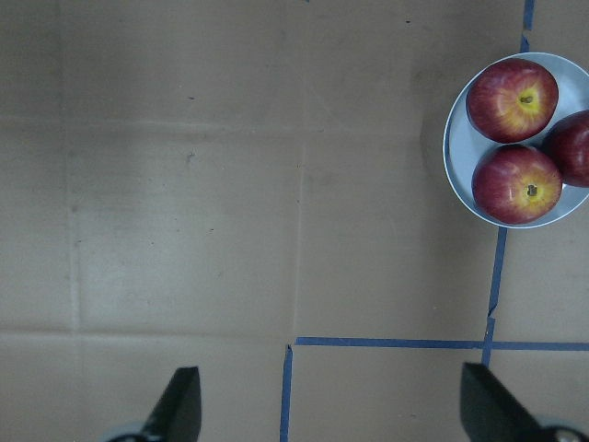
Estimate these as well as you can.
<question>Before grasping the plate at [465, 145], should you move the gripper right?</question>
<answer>Yes.</answer>
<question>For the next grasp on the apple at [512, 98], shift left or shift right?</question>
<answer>Right.</answer>
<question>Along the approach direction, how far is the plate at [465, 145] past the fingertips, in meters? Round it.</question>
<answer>Around 0.31 meters.</answer>
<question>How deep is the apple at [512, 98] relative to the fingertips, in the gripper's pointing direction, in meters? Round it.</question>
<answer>Around 0.24 meters.</answer>
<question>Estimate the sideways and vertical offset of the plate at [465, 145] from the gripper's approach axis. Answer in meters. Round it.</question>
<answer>Right: 0.17 meters, up: 0.11 meters.</answer>
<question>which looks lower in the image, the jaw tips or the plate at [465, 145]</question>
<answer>The jaw tips.</answer>
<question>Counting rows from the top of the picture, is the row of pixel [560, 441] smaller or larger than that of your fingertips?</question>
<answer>Larger.</answer>
